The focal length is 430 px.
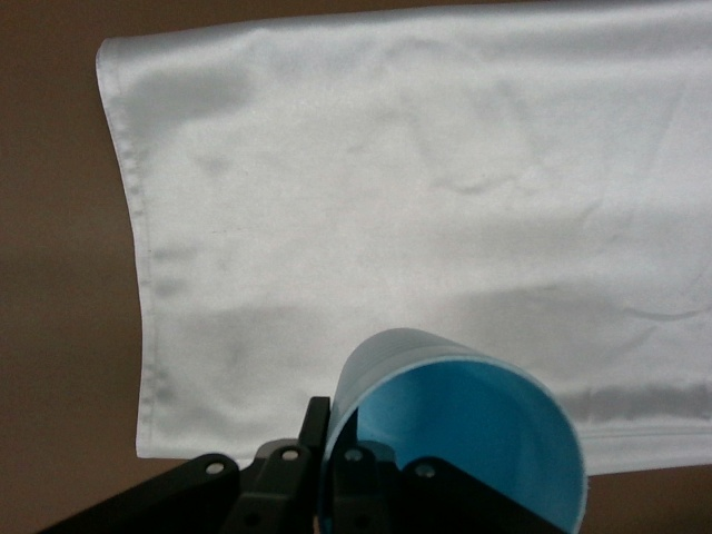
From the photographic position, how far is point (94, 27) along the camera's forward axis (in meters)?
0.312

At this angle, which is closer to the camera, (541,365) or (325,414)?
(325,414)

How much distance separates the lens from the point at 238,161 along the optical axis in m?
0.316

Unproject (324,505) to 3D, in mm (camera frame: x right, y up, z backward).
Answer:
(-10, -66, -120)

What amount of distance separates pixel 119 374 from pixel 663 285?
0.425 m

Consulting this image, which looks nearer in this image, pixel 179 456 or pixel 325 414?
pixel 325 414

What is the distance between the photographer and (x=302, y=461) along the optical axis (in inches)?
4.52

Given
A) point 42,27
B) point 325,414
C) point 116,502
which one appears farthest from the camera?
point 42,27

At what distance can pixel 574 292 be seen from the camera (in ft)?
1.078

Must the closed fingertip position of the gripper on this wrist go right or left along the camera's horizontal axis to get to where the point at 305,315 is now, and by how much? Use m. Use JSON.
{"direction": "left", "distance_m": 0.031}

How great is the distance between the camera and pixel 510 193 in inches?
12.71

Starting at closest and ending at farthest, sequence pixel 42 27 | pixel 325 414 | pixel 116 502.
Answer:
pixel 116 502 < pixel 325 414 < pixel 42 27

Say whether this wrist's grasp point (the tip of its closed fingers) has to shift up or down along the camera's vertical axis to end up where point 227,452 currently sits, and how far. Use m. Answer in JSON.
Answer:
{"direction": "down", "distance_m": 0.075}

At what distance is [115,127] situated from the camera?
298mm

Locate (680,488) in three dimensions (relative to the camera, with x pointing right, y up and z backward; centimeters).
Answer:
(25.8, -17.5, -34.5)

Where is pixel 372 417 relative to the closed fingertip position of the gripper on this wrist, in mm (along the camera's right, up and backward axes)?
(16, -9, -45)

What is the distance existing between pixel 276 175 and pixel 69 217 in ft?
0.525

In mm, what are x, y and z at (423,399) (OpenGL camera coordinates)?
(31, -63, -211)

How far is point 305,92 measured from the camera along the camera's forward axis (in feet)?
1.022

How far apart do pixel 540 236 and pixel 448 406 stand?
179 millimetres

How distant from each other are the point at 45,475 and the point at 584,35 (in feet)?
1.735

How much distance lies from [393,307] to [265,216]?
118 mm

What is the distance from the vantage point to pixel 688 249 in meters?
0.327

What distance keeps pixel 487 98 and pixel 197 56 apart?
0.685ft

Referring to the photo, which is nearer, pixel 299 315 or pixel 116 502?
pixel 116 502

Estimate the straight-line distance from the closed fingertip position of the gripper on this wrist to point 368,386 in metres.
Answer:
0.042

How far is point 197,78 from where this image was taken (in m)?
0.301
